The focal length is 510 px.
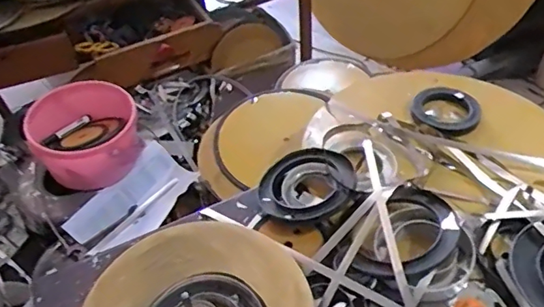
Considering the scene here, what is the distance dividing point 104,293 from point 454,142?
0.597 metres

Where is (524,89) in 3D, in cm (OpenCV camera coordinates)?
(99.6, -25.3, 200.7)

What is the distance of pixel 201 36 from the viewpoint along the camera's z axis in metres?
1.266

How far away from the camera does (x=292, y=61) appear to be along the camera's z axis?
140.2 cm

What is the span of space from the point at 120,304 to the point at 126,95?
1.906 feet

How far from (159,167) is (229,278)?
548 mm

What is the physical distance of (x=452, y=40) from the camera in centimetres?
187.9

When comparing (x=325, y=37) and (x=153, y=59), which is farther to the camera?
(x=325, y=37)

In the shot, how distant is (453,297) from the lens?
66.9 centimetres

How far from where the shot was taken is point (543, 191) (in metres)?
0.767

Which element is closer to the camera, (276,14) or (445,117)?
(445,117)

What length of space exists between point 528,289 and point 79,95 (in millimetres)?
894

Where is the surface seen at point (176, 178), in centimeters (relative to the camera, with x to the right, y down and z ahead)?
(-21.3, 5.6, 113.4)

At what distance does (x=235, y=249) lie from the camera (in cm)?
69.1

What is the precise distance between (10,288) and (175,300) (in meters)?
0.713

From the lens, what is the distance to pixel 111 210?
1022mm

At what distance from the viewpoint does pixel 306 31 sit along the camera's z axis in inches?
66.82

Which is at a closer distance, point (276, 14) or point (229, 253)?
point (229, 253)

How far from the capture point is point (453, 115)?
93.6 cm

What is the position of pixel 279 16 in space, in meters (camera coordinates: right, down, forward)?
(0.024, -0.434, 1.617)

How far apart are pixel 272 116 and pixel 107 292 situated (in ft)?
1.645

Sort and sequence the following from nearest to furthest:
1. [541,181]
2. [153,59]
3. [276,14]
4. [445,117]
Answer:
[541,181] → [445,117] → [153,59] → [276,14]

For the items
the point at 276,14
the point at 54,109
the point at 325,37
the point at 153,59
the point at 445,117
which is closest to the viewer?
the point at 445,117
